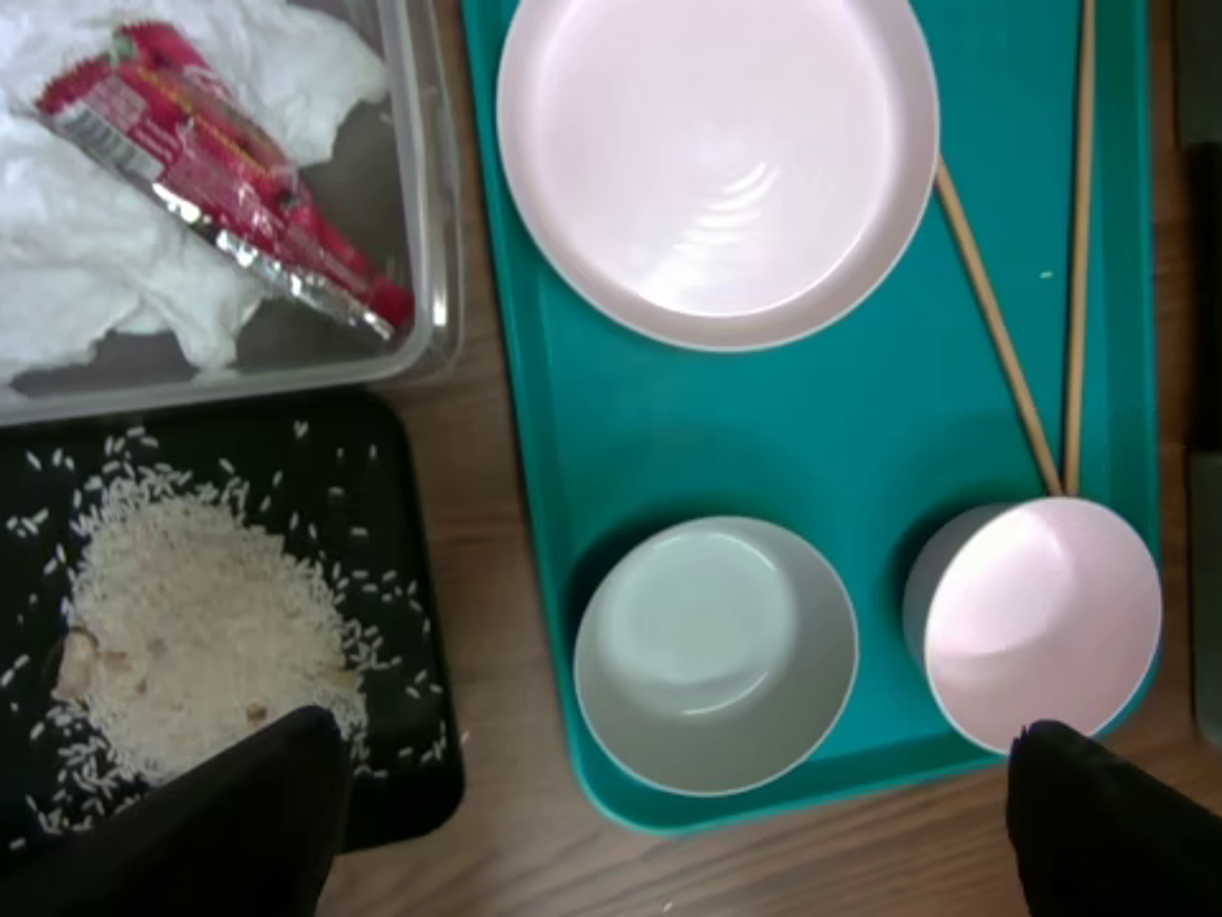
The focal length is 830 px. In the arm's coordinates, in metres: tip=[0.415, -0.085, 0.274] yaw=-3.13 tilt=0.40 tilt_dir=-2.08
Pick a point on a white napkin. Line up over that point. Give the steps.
White napkin: pixel (26, 258)
Spot straight below the gripper: (549, 468)
Gap right in the image ≈ -0.188 m
Gap up in the image ≈ 0.080 m
Image right, in the arm's axes = (cos(yaw), sin(yaw)) = (cos(-3.13), sin(-3.13)) = (-1.000, -0.012)
Image up, in the arm's axes = (-sin(yaw), cos(yaw)) = (0.012, -1.000)
Move = gap right × image right + gap up × image up = -0.188 × (-1.000, -0.012) + 0.080 × (0.012, -1.000) = (0.189, -0.078) m
Target = tip + move = (0.415, -0.085) + (0.189, -0.078) = (0.604, -0.163) m
Length of the move = √(0.189² + (-0.078)²) = 0.204 m
Lined up before moving (within 0.02 m)? 0.204 ≥ 0.02, so no
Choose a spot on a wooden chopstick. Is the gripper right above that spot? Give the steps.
Wooden chopstick: pixel (943, 174)
Spot straight below the gripper: (549, 468)
Gap right in the image ≈ 0.175 m
Gap up in the image ≈ 0.133 m
Image right, in the arm's axes = (cos(yaw), sin(yaw)) = (cos(-3.13), sin(-3.13)) = (-1.000, -0.012)
Image up, in the arm's axes = (-sin(yaw), cos(yaw)) = (0.012, -1.000)
Move = gap right × image right + gap up × image up = 0.175 × (-1.000, -0.012) + 0.133 × (0.012, -1.000) = (-0.173, -0.135) m
Target = tip + move = (0.415, -0.085) + (-0.173, -0.135) = (0.242, -0.220) m
Length of the move = √((-0.173)² + (-0.135)²) = 0.219 m
Lined up (within 0.02 m)? 0.219 ≥ 0.02, so no
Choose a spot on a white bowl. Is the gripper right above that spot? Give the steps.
White bowl: pixel (716, 661)
Spot straight below the gripper: (549, 468)
Gap right in the image ≈ 0.076 m
Gap up in the image ≈ -0.091 m
Image right, in the arm's axes = (cos(yaw), sin(yaw)) = (cos(-3.13), sin(-3.13)) = (-1.000, -0.012)
Image up, in the arm's axes = (-sin(yaw), cos(yaw)) = (0.012, -1.000)
Move = gap right × image right + gap up × image up = 0.076 × (-1.000, -0.012) + (-0.091) × (0.012, -1.000) = (-0.077, 0.090) m
Target = tip + move = (0.415, -0.085) + (-0.077, 0.090) = (0.338, 0.005) m
Length of the move = √((-0.077)² + 0.090²) = 0.118 m
Lined up (within 0.02 m)? 0.118 ≥ 0.02, so no
